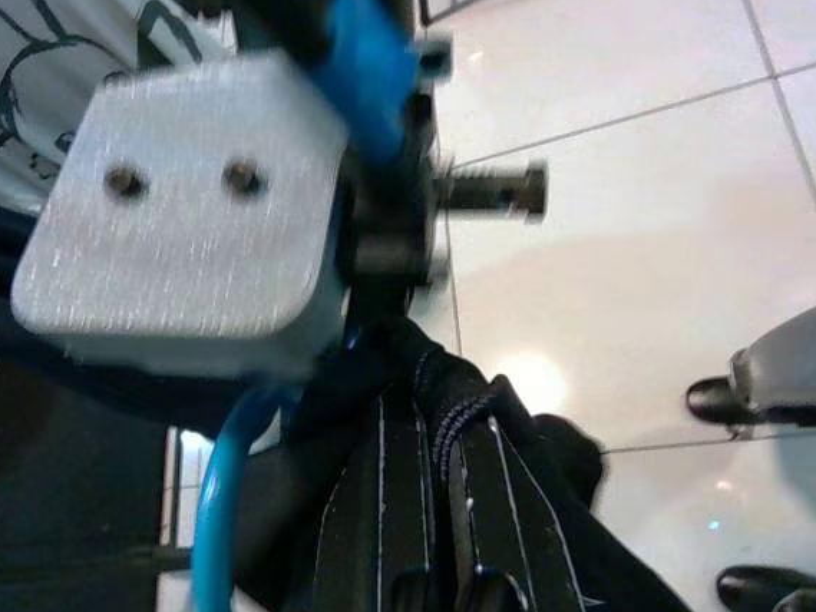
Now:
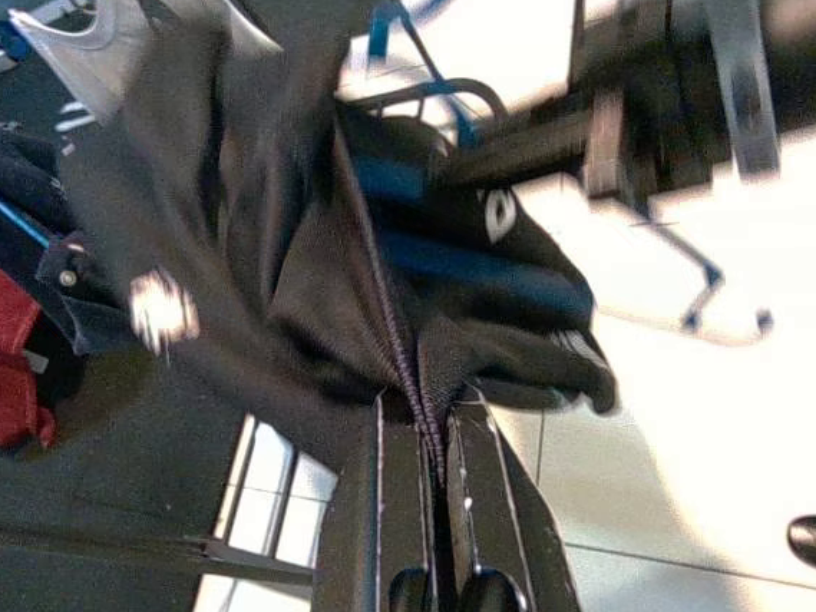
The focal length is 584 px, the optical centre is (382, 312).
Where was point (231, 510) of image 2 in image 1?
[173, 514]
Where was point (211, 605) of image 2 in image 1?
[174, 606]
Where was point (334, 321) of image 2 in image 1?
moved
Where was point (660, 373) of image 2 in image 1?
[557, 285]
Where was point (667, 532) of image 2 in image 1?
[589, 428]
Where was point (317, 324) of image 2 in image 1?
moved
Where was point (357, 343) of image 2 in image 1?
moved
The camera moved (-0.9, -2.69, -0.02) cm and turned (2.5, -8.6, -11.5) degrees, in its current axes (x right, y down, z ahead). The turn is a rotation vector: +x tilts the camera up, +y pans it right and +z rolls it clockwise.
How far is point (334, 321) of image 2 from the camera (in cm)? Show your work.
In image 1: it moved, so can't triangulate
Estimated depth ≈ 12.2 cm
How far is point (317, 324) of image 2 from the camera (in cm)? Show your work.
In image 1: it moved, so can't triangulate
Estimated depth ≈ 12.5 cm
